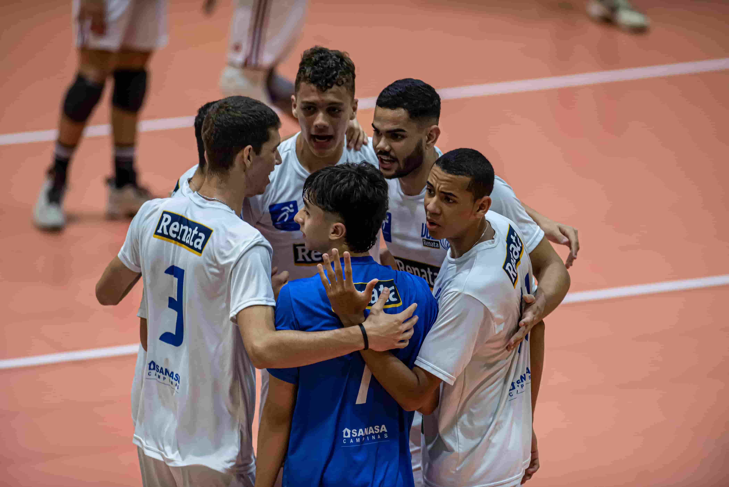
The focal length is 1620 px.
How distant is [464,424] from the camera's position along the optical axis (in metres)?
6.17

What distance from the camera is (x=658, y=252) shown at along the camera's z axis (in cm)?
1405

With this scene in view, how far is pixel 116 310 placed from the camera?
1303 cm

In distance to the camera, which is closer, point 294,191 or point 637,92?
point 294,191

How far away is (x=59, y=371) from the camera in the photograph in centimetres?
1156

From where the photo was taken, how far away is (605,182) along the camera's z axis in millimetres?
16328

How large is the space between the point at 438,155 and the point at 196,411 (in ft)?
6.70

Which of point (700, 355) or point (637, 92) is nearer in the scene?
point (700, 355)

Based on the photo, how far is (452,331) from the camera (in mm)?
5723

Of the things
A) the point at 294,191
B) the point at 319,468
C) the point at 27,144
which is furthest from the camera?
the point at 27,144

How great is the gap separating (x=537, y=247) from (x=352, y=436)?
6.47ft

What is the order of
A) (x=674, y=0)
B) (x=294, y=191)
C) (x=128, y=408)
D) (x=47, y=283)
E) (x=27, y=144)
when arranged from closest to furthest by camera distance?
(x=294, y=191), (x=128, y=408), (x=47, y=283), (x=27, y=144), (x=674, y=0)

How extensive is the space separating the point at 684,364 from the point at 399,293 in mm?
5921

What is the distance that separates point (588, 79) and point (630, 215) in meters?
5.83

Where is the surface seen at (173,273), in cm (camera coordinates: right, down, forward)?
(-72, 11, 612)

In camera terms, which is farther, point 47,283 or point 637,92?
point 637,92

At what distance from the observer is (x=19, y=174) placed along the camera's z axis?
17281 millimetres

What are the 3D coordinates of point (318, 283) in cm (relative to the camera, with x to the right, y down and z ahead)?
(-16, 14, 564)

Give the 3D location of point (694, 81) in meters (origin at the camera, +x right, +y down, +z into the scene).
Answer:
(4.15, -2.04, 20.36)

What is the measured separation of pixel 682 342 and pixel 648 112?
7.79 m

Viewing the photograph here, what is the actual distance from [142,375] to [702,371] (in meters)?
5.45

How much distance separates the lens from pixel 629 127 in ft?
60.6

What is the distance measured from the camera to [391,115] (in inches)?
277
